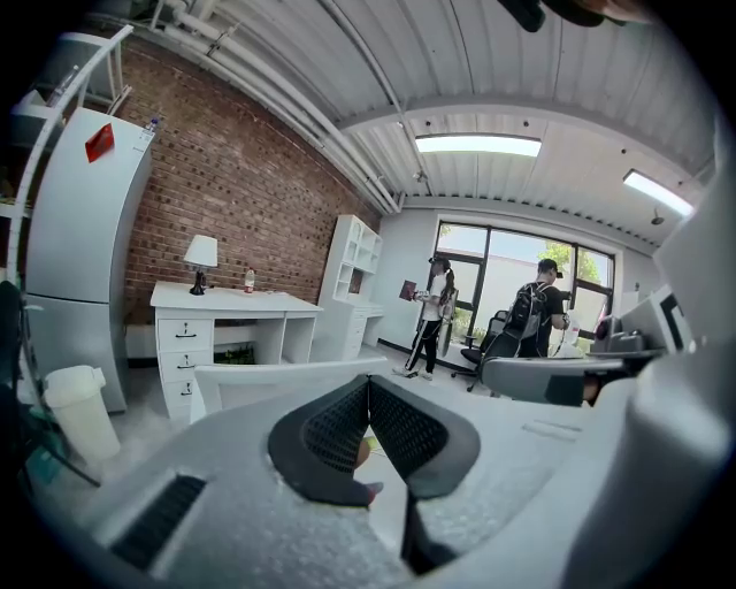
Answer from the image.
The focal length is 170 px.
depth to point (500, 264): 2.6 m
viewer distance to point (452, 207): 2.7 m
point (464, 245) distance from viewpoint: 2.9 m
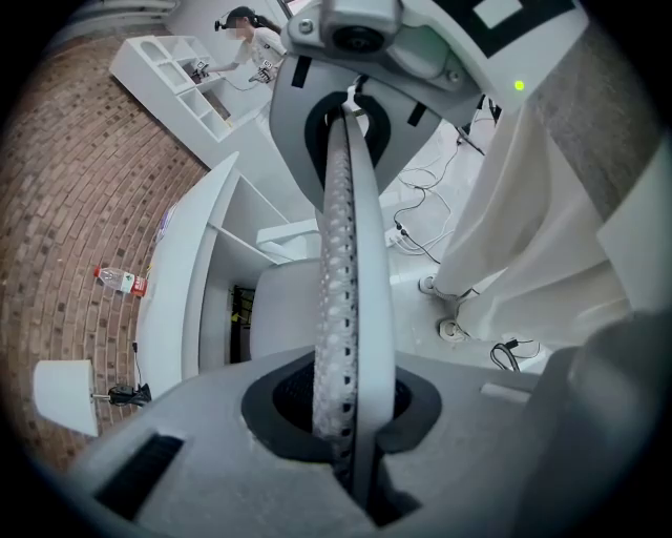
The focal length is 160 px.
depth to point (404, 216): 1.0 m
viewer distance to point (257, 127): 0.8 m
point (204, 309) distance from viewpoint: 0.7 m
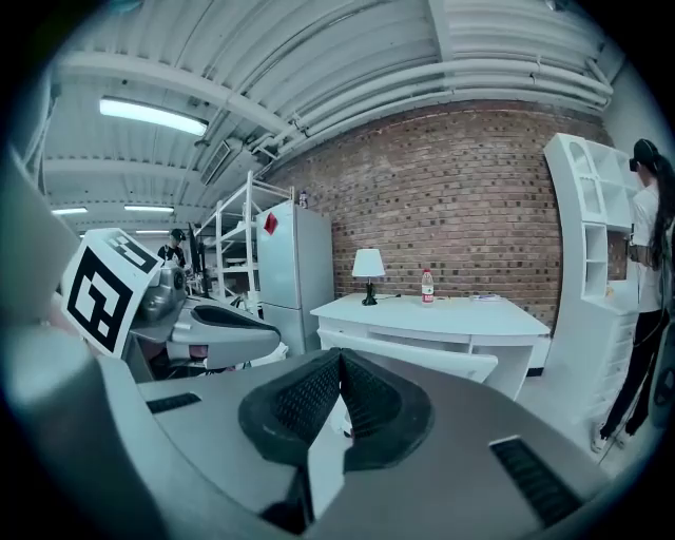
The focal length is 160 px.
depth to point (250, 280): 1.4 m
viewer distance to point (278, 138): 1.5 m
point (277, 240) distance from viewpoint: 1.2 m
